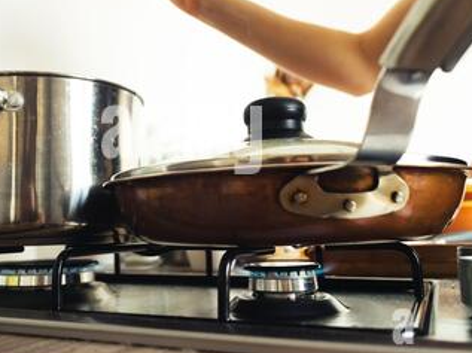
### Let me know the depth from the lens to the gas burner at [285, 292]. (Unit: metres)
0.663 metres.

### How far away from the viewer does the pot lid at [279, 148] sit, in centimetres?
63.7 centimetres.

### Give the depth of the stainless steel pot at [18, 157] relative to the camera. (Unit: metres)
0.744 metres.

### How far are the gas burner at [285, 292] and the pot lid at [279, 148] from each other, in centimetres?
12.5 centimetres.

